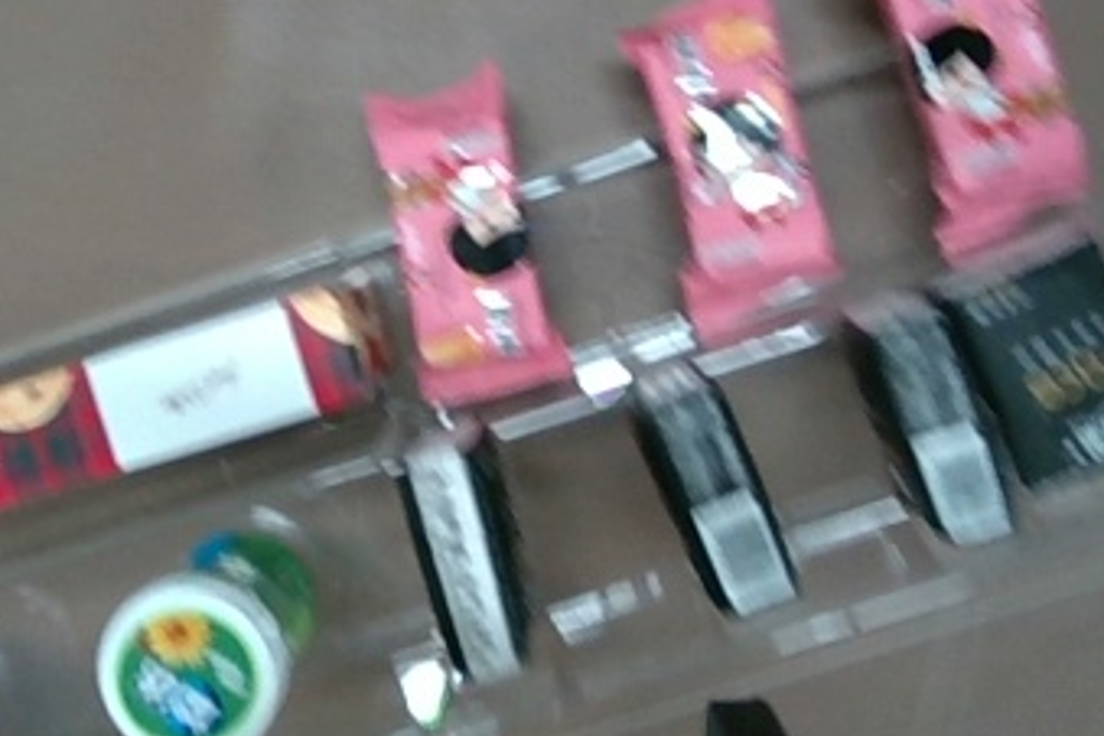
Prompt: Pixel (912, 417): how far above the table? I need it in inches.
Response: approx. 5.6 in

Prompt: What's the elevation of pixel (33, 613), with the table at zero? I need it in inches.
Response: approx. 0.7 in

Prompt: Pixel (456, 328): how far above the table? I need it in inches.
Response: approx. 2.6 in

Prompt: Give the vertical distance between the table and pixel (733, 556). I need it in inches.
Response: approx. 5.6 in

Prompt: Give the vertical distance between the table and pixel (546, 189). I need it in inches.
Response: approx. 0.0 in

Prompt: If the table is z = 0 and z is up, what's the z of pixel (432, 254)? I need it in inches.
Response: approx. 2.6 in

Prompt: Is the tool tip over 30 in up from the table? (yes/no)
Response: no

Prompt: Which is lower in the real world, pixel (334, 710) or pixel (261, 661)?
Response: pixel (334, 710)

